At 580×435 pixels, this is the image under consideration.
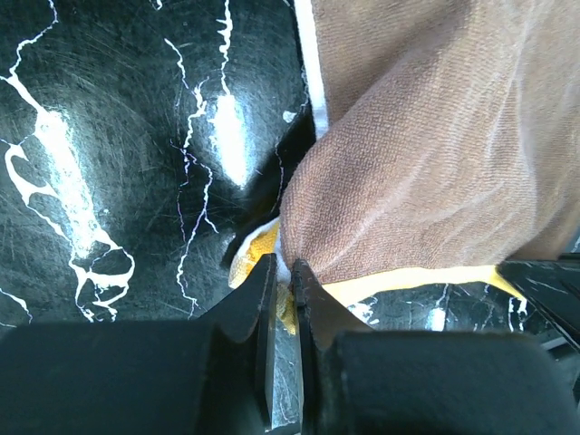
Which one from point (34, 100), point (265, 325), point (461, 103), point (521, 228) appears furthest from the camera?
point (521, 228)

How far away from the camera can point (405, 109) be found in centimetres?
14.9

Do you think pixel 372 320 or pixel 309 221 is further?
pixel 372 320

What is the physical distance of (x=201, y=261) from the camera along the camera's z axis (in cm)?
17.4

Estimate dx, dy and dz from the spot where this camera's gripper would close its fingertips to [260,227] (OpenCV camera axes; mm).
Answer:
(-14, -16, 29)

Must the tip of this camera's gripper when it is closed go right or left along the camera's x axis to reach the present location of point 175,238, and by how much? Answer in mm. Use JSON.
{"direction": "left", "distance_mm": 53}

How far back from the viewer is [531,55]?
7.13 inches

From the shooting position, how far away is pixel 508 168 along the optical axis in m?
0.195

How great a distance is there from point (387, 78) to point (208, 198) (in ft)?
0.320

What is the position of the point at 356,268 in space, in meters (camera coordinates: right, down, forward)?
(0.035, 0.025, 0.188)

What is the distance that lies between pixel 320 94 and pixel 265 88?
0.084ft

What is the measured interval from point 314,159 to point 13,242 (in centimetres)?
13.0

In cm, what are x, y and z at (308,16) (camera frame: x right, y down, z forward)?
(0.7, -8.7, 15.0)

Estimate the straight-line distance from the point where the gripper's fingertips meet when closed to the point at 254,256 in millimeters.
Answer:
24

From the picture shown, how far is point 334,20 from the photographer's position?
0.154m

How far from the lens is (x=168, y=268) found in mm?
170

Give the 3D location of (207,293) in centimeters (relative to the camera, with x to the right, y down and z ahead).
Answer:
(-4.3, 3.7, 18.1)

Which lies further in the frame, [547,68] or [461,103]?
[547,68]

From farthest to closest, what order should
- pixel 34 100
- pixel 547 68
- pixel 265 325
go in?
pixel 547 68 > pixel 34 100 > pixel 265 325

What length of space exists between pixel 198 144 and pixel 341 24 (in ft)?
0.271

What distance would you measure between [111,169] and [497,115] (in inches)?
7.22

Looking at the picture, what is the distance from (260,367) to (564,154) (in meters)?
0.236

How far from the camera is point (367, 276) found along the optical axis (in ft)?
0.641

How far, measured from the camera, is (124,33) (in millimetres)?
133

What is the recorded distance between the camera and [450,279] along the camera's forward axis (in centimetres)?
23.1

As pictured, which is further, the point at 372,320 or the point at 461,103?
the point at 372,320

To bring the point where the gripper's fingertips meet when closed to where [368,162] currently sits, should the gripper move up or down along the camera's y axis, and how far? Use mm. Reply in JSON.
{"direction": "up", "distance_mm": 45}
